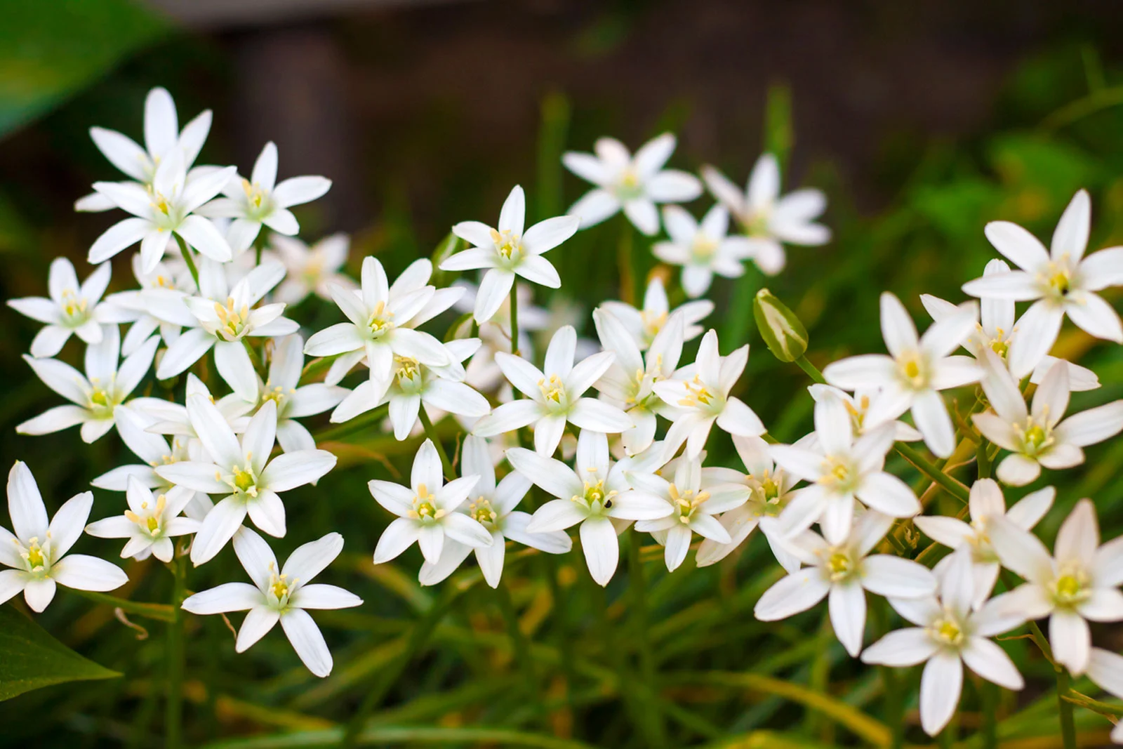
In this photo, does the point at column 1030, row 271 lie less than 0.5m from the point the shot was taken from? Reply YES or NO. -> YES
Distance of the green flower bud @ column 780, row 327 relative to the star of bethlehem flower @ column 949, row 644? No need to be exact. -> roughly 0.07m
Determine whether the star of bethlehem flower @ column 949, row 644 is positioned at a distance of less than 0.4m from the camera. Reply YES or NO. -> YES
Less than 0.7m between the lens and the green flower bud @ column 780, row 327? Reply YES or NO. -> YES
